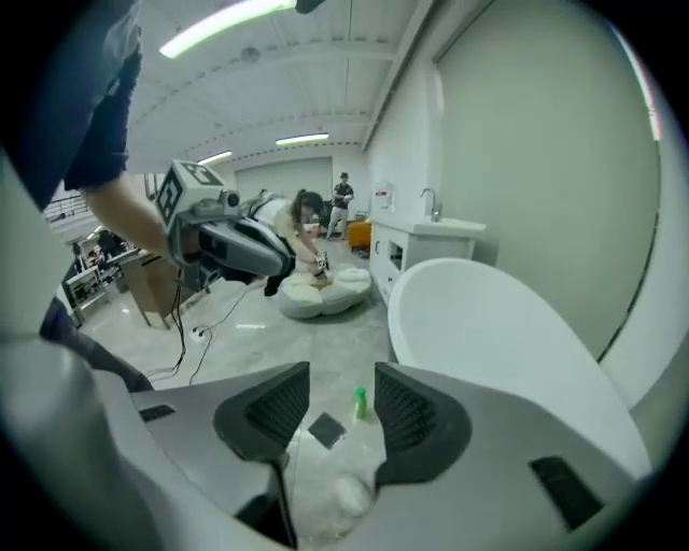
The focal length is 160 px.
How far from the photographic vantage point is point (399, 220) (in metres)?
0.870

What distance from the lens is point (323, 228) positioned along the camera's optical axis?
15.379 feet

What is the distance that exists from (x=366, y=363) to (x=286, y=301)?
0.749 meters

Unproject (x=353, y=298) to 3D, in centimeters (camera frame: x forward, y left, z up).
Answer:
(130.9, -6.3, -15.8)

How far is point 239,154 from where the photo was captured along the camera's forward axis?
11.351 ft

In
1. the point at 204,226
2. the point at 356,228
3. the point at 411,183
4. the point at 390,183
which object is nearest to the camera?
the point at 204,226

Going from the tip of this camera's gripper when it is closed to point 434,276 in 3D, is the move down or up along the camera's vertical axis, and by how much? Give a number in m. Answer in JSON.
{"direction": "up", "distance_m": 0.065}

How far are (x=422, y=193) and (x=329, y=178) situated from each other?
4.055m

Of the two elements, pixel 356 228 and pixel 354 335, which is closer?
pixel 354 335

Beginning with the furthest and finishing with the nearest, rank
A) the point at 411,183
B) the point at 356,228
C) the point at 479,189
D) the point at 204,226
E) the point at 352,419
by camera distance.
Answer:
the point at 356,228
the point at 411,183
the point at 479,189
the point at 352,419
the point at 204,226

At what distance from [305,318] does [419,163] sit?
6.066 feet

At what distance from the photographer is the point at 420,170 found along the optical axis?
1356 millimetres

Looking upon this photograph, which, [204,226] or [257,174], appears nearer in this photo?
[204,226]

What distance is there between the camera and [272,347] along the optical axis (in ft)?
3.353

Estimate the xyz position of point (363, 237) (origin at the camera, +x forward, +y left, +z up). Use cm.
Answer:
(297.2, -32.8, 78.7)

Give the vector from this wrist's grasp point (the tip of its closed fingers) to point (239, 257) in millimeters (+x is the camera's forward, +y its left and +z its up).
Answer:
(38, 99, 75)

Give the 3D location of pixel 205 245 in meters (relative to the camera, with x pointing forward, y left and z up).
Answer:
(0.139, 0.149, 0.035)

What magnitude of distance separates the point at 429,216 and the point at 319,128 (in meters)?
3.385

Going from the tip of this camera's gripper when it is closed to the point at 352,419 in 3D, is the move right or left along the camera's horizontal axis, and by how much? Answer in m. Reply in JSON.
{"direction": "right", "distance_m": 0.038}

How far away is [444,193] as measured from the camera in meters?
1.241

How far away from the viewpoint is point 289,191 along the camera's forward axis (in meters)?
4.355

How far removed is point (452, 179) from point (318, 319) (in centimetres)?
163.8

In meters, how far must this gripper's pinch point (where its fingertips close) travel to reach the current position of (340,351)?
1.000

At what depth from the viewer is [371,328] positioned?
1203mm

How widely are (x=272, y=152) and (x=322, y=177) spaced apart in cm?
167.7

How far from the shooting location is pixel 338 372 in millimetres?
864
